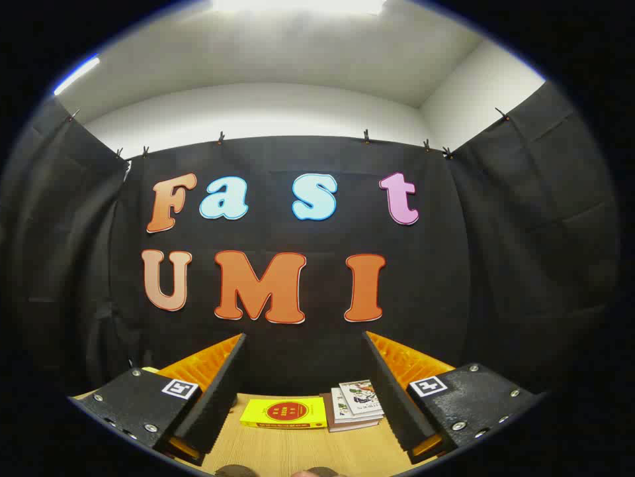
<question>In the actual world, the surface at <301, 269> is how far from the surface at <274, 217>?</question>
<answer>0.255 m</answer>
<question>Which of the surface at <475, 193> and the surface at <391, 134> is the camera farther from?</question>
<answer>The surface at <391, 134></answer>
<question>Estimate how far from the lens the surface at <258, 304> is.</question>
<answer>0.741 m</answer>
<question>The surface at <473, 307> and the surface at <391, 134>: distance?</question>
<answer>1.663 m</answer>
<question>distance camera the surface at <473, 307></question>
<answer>0.775 m</answer>
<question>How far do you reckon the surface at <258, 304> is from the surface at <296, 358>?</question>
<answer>0.275 m</answer>
